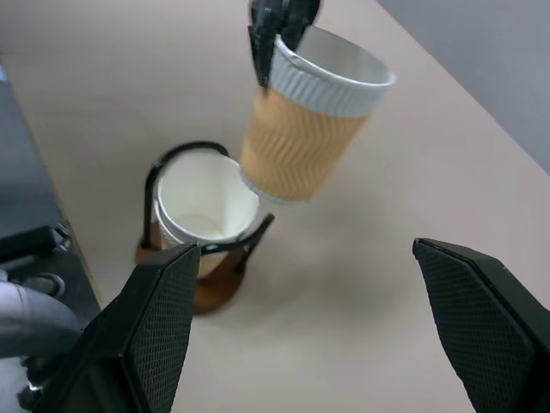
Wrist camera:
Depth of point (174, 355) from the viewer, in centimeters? 8 cm
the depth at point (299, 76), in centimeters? 16 cm
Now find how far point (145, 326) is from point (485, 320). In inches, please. 3 in
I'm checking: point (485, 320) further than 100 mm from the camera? no
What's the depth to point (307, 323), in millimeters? 325 mm
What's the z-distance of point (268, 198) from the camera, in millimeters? 213 mm
